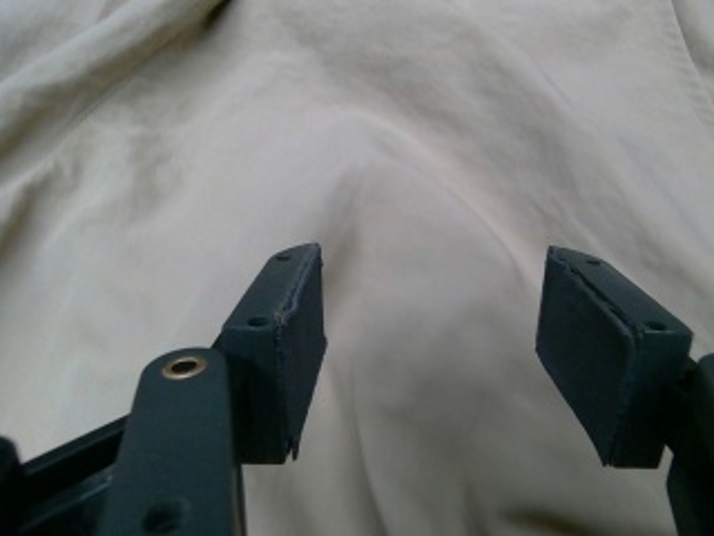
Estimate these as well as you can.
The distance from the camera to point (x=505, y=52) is one hundred ninety-seven millimetres.
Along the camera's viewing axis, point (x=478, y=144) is one hundred seventy-nine millimetres out.
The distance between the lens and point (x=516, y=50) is two hundred one millimetres.
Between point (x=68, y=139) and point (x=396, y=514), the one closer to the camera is point (x=396, y=514).
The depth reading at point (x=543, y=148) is one hundred seventy-two millimetres.
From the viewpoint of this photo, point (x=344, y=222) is one hundred sixty-three millimetres away.
